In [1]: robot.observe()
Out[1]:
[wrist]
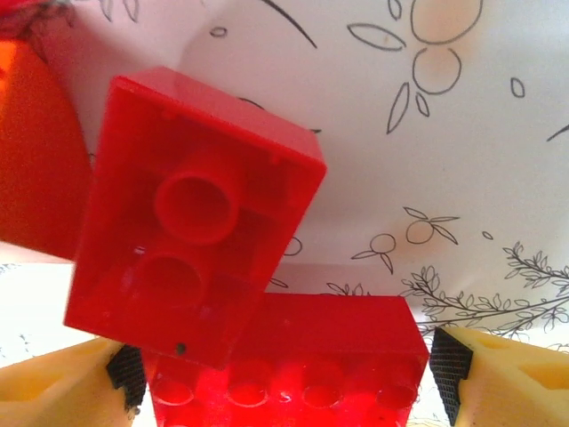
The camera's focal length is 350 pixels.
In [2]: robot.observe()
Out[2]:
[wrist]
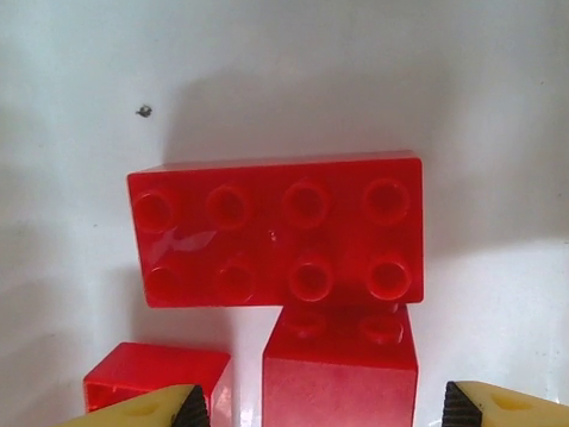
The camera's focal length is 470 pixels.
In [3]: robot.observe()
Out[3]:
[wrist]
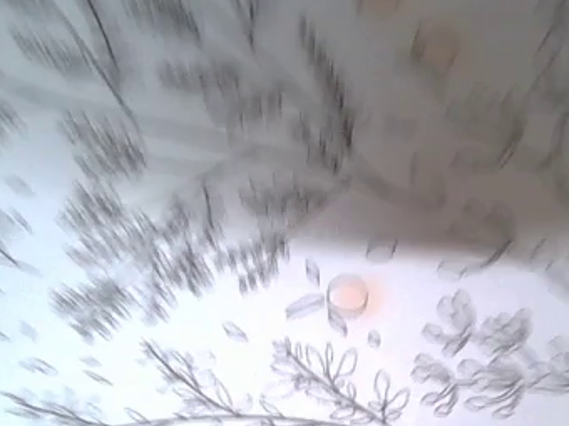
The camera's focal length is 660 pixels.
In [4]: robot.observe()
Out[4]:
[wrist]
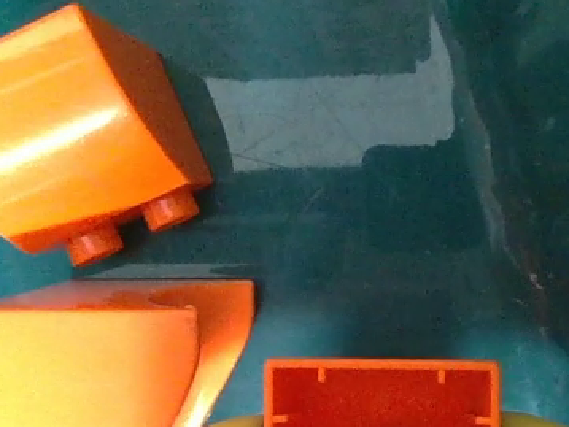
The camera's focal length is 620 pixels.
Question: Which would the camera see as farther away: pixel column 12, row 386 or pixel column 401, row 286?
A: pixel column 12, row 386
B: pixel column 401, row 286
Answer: B

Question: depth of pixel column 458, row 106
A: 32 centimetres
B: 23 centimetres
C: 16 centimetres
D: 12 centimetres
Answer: D

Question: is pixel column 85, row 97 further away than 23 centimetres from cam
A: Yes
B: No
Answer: B

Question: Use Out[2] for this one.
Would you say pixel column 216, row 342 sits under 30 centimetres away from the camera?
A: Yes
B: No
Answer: A

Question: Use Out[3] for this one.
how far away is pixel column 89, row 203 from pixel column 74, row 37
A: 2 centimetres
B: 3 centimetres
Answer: B

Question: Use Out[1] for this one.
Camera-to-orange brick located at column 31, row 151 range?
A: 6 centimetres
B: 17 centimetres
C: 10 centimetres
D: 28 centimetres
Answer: A

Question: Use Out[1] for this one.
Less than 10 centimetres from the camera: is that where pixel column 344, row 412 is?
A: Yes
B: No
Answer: A

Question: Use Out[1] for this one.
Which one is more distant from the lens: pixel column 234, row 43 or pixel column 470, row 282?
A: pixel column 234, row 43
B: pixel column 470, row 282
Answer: B

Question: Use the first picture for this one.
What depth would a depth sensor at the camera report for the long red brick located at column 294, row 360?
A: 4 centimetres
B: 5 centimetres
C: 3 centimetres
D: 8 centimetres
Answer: D

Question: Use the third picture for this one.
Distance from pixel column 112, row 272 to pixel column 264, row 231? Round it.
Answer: 4 centimetres

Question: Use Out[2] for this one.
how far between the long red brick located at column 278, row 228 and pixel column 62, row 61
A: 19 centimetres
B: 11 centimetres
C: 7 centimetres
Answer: C

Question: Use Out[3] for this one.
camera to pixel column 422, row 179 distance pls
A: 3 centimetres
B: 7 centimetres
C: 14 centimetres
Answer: C

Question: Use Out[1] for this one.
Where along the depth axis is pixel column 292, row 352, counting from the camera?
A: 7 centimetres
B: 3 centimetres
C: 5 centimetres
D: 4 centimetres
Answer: A

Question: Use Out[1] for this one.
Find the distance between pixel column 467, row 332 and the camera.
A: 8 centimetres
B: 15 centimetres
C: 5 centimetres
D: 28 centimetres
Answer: A

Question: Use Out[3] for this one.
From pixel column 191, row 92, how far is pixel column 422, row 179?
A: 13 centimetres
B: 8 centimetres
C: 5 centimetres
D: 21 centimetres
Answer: C

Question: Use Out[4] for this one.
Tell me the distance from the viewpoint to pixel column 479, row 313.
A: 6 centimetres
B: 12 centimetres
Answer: B

